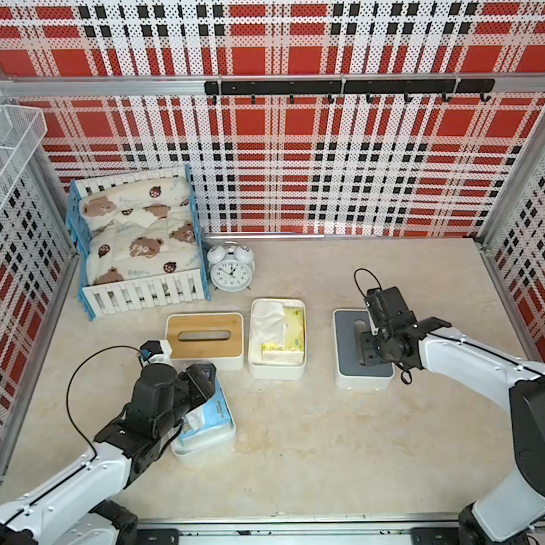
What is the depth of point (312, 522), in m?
0.796
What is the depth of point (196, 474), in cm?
83.5
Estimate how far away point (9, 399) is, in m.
0.976
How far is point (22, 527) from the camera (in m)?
0.446
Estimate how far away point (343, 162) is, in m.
1.106
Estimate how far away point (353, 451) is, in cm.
87.1
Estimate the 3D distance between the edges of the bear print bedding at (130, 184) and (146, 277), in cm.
24.0
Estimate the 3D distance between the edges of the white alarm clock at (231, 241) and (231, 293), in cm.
13.7
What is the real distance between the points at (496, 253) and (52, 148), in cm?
121.9
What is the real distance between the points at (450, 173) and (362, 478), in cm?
77.2
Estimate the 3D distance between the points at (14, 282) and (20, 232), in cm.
12.3
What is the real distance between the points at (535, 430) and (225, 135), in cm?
86.1
